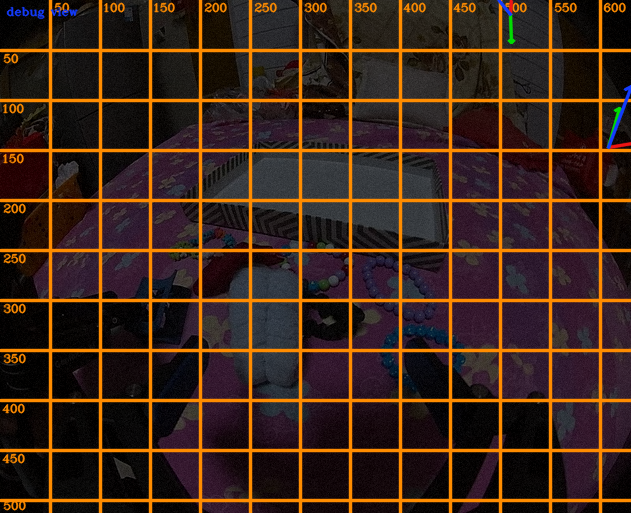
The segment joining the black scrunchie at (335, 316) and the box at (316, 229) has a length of 95 mm.
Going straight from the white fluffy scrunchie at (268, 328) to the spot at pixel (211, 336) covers 76 mm.
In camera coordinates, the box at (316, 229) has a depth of 237 mm.
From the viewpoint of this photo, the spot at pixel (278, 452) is 124 mm away.
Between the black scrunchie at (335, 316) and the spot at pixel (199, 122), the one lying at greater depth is the spot at pixel (199, 122).
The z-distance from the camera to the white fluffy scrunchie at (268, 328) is 144 mm.
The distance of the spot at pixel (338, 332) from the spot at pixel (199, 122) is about 1188 mm.
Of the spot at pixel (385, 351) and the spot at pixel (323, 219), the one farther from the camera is the spot at pixel (323, 219).
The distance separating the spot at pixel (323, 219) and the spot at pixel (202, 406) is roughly 191 mm.
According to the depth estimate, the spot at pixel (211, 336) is 190 mm from the camera.
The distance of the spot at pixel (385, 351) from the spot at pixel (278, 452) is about 103 mm.
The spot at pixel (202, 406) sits 147 mm from the camera.
